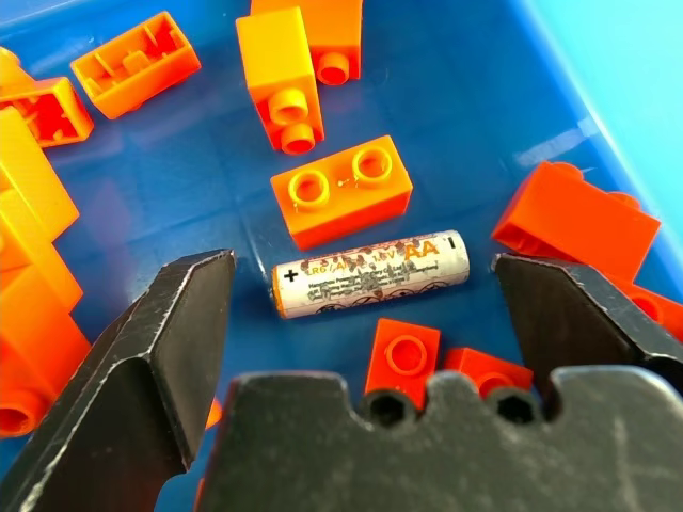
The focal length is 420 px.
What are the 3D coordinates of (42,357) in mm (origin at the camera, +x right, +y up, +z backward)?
(-60, -21, -84)

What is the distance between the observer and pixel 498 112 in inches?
4.60

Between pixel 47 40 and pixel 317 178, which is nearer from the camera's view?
pixel 317 178

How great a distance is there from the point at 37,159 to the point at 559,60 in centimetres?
14.3

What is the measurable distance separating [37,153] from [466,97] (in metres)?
0.116

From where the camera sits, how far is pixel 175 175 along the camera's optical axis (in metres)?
0.117

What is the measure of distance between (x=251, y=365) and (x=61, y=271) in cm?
5.2

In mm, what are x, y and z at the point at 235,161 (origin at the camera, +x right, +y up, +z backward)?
(-28, 26, -118)

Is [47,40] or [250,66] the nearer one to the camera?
[250,66]

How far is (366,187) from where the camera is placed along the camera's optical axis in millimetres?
98

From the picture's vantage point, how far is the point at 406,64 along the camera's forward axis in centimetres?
12.4

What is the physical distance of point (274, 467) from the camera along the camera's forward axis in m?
0.045

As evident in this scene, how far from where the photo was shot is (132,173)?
4.63 inches

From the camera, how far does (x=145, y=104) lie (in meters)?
0.124

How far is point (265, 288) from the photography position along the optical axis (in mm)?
109

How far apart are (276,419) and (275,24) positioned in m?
0.088

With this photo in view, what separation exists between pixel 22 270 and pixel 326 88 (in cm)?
8.9

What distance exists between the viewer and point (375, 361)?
0.094 metres

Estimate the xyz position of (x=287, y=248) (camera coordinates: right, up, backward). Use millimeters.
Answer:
(-13, 2, -112)
